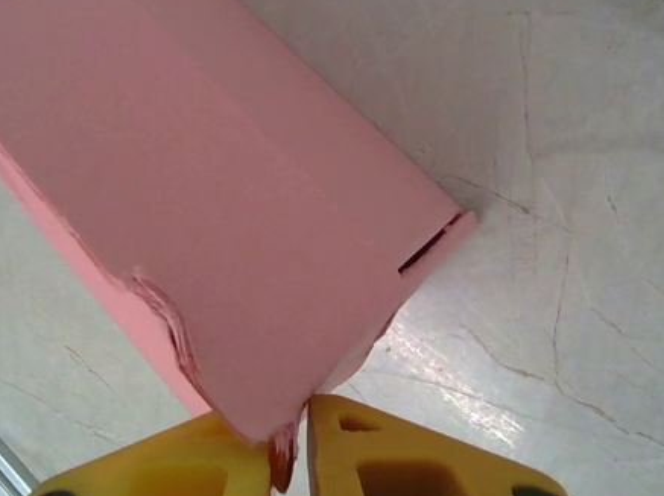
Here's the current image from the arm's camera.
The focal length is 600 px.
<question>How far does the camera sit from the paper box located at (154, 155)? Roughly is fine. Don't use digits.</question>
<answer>Nine centimetres.</answer>
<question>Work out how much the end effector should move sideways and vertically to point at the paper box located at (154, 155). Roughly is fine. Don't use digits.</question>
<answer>Left by two centimetres / up by four centimetres.</answer>
